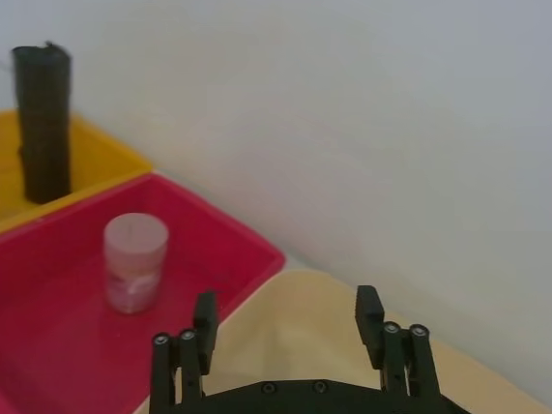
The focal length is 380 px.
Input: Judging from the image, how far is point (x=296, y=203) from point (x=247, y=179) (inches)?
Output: Estimated: 2.7 in.
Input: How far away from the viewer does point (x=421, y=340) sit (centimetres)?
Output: Roughly 14.2 cm.
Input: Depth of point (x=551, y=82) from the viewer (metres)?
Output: 0.300 m or so.
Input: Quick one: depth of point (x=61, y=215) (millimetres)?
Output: Its depth is about 320 mm.
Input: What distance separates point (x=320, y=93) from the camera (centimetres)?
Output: I'd estimate 38.9 cm.
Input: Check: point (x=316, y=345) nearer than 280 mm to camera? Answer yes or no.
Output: No
